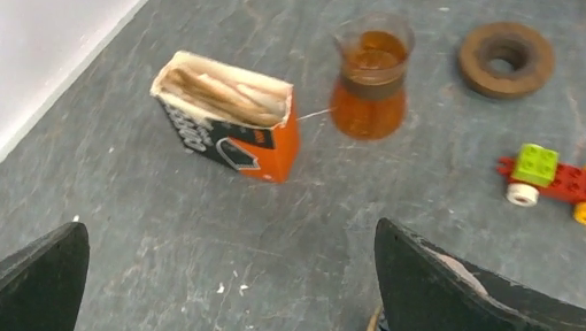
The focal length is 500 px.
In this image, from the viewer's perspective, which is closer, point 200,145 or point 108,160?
point 200,145

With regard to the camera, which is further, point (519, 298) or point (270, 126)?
point (270, 126)

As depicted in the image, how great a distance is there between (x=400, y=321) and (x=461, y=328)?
0.035 meters

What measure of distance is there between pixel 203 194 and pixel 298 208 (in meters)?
0.112

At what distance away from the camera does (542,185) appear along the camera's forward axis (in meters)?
0.526

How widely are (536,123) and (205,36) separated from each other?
0.424 m

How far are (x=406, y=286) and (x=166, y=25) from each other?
65.1cm

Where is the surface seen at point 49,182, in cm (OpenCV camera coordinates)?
(-31.1, 2.1, 60.3)

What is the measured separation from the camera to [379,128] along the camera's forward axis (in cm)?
57.7

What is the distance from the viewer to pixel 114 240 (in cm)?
56.3

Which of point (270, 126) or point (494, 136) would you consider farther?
point (494, 136)

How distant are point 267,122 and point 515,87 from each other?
0.293 m

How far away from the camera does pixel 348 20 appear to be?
2.207 ft

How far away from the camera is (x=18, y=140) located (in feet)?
2.078

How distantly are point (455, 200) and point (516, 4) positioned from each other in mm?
285

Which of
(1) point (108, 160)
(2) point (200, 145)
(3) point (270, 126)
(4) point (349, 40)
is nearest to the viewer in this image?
(3) point (270, 126)

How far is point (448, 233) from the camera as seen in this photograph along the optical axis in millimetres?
543

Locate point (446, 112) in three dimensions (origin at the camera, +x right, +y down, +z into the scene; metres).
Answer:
(0.176, -0.062, 0.605)

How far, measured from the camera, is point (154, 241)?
1.838ft

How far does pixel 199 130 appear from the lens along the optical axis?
1.718 feet

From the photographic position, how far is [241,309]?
0.522m

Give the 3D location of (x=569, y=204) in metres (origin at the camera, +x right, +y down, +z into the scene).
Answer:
(0.284, 0.040, 0.549)

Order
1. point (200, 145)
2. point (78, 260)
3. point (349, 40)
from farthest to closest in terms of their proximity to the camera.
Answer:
point (200, 145), point (349, 40), point (78, 260)
